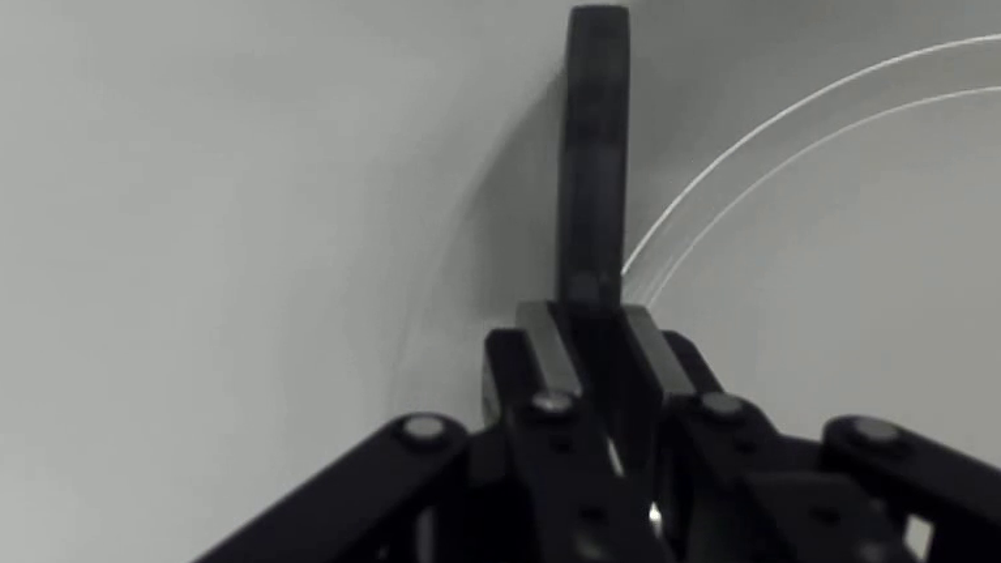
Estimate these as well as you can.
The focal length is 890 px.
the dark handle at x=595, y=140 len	2.2 inches
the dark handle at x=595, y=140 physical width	0.5 inches
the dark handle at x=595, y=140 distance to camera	6.4 inches
